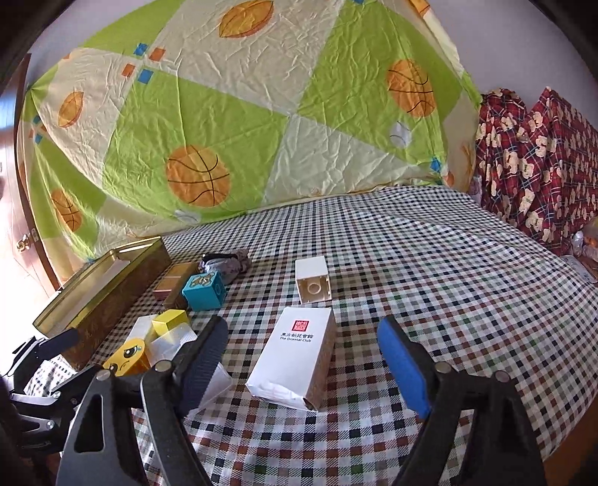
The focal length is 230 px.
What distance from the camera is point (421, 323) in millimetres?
171

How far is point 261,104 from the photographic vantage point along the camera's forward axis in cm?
40.8

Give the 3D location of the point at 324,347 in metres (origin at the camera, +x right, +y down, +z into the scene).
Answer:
(0.015, 0.061, 0.147)

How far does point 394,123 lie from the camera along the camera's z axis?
440mm

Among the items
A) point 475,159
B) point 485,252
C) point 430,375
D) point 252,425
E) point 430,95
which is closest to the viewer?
point 430,375

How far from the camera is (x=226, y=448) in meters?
0.104

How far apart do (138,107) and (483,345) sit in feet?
2.374

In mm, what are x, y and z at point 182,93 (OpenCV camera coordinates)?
(-267, -368, 367)

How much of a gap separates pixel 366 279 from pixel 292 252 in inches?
4.83

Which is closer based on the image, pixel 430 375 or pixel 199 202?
pixel 430 375

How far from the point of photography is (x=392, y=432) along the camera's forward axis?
9.9 centimetres

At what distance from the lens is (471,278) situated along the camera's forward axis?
201 millimetres

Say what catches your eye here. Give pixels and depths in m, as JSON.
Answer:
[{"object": "red seal", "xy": [300, 326], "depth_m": 0.163}, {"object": "white cube brick", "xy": [313, 280], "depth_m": 0.216}]

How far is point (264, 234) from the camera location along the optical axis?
1.350 feet

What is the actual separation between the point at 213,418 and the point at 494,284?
288mm

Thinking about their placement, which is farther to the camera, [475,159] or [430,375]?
[475,159]

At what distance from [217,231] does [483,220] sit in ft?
1.757

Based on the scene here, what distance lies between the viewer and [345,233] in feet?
1.156
